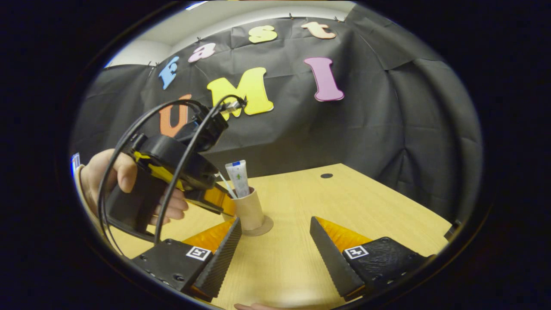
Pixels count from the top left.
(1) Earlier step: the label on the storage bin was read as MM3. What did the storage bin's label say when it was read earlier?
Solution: MM3
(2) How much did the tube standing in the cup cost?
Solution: Can't tell from the photo.
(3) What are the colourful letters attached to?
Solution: The black cloth backdrop.
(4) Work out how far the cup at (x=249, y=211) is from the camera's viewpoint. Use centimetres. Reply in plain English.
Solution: Roughly 25.7 cm.
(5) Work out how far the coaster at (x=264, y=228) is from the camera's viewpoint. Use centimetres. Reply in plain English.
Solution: Close to 27.6 cm.
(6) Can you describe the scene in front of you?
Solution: A light wooden table stands in front of a black cloth backdrop with colourful letters spelling 'Fast UMI'. On the table is a cup holding a white and blue tube. At the left, a hand is holding a black handheld gripper device, and your own gripper's two jaws are at the bottom.
